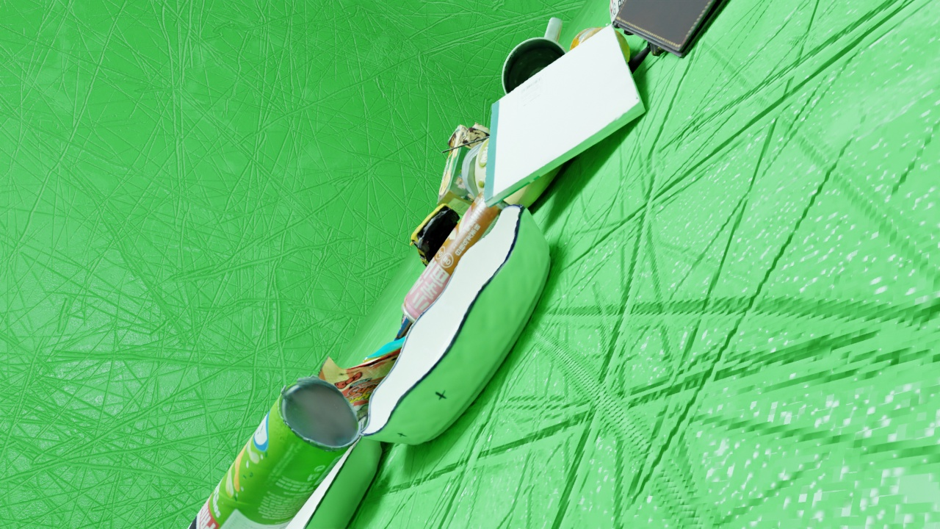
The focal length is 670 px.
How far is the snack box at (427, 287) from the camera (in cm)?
85.8
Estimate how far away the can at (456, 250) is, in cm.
67.3
